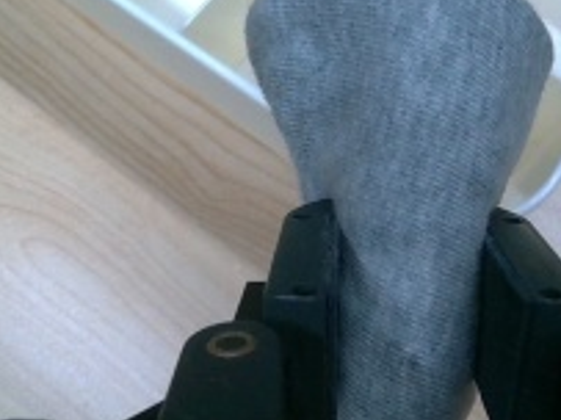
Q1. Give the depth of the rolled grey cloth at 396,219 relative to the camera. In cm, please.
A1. It's 8.8 cm away.

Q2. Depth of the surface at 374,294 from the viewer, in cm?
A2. About 8.9 cm.

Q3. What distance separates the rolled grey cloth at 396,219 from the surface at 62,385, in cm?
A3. roughly 17.9 cm

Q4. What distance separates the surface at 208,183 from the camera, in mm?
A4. Roughly 234 mm.

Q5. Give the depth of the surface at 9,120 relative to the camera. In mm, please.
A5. 250 mm, roughly.

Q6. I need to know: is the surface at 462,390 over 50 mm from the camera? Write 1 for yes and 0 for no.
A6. 1

